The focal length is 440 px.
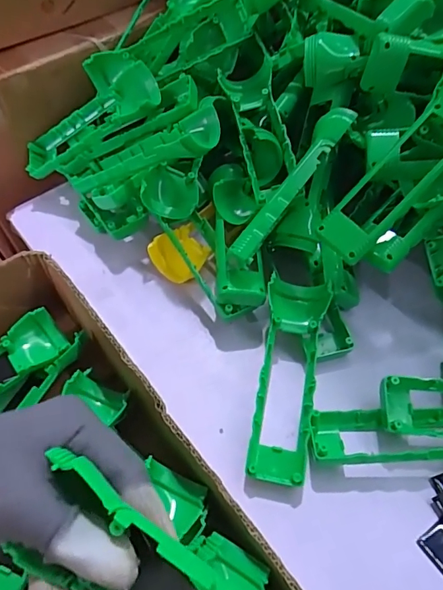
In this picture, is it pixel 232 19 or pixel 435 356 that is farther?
pixel 232 19

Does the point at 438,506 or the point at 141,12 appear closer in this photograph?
the point at 438,506

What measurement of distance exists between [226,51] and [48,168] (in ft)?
0.714

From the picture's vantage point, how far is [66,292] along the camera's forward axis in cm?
36.8

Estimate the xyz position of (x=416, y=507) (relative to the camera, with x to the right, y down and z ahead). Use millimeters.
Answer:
(138, 151, 312)

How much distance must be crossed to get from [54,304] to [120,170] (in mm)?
146

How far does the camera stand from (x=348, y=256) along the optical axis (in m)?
0.330

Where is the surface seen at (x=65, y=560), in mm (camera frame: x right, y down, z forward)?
(-62, 105, 175)

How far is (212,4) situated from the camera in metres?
0.414

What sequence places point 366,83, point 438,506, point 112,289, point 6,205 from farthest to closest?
point 6,205 → point 112,289 → point 366,83 → point 438,506

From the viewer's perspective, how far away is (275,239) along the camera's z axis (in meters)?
0.395

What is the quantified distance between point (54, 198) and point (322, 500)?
40.4cm

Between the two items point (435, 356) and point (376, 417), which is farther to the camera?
point (435, 356)

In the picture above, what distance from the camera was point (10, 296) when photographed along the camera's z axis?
15.76 inches

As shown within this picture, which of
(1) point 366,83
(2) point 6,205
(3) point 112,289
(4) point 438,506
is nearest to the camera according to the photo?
(4) point 438,506

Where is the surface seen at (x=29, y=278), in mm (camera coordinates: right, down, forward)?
(-172, -15, 396)

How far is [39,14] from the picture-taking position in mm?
437

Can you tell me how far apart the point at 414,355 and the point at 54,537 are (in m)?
0.309

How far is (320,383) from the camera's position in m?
0.364

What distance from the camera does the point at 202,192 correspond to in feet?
1.518

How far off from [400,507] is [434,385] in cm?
9.1

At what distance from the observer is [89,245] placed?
45.7 cm

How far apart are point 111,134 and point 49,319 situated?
193 mm
